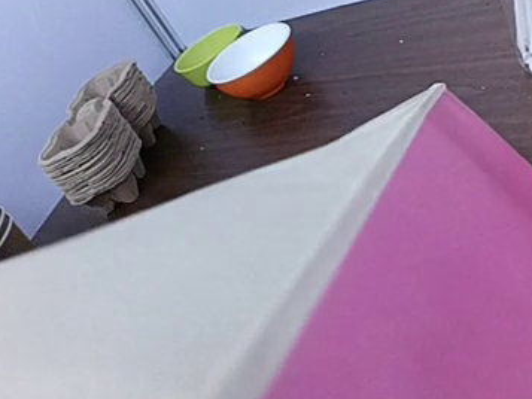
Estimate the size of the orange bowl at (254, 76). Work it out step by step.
Real size ≈ 10.3 cm
Opposite edges: (220, 90), (293, 42)
Size in pixels = √((293 - 220)² + (90 - 42)²) = 87 px
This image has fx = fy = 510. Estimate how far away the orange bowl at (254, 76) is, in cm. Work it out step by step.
Distance from the camera = focal length · real size / size in pixels = 510 · 10.3 / 87 = 60.4 cm
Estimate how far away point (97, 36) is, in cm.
83.9
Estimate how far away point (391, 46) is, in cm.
56.8
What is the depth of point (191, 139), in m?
0.629
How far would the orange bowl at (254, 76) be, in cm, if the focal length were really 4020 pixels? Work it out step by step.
Distance from the camera = focal length · real size / size in pixels = 4020 · 10.3 / 87 = 475.9 cm
